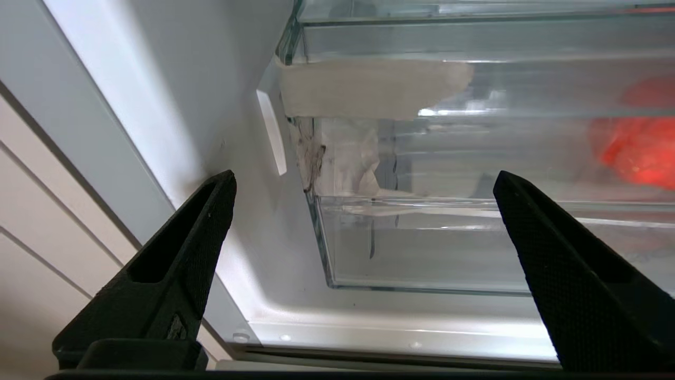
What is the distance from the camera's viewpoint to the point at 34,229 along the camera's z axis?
0.21 m

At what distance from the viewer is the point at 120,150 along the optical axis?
13.5cm

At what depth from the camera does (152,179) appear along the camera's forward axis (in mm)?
149

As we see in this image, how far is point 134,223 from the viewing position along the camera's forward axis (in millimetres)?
160

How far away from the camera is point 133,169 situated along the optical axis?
0.14 metres

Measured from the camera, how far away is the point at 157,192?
15.8cm

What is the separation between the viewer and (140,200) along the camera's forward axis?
153 mm

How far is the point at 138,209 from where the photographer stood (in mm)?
156
